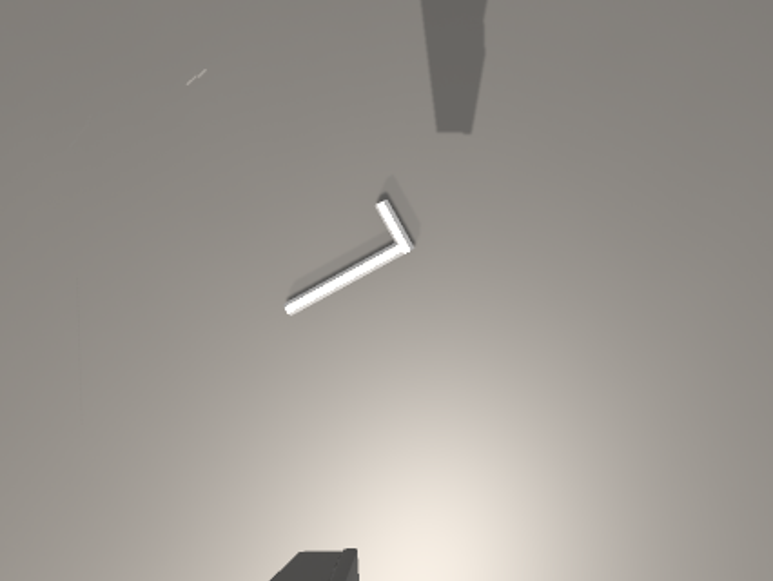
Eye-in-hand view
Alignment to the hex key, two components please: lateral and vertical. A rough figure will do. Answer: Correction is 6 cm to the left and 4 cm up.
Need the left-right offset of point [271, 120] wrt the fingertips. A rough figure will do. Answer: 9 cm to the left.
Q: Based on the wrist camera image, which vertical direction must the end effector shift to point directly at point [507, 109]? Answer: It's up.
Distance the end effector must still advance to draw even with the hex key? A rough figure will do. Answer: Approximately 11 cm.
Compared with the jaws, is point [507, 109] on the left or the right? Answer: Hmm, left.
